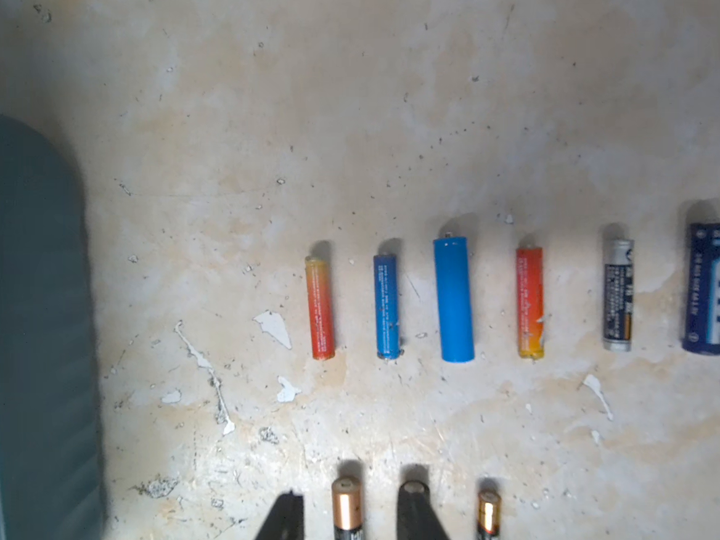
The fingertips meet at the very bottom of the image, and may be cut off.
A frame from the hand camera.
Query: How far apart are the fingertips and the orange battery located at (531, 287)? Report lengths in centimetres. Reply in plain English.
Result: Looks like 12.0 cm.
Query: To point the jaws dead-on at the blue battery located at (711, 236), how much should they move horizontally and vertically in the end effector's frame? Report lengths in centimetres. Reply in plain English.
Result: Move 14.2 cm to the right and 3.3 cm up.
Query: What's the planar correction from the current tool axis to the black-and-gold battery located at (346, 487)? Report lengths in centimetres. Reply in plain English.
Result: The in-plane displacement from the gripper axis to the black-and-gold battery located at (346, 487) amounts to 0.6 cm to the right and 7.3 cm down.
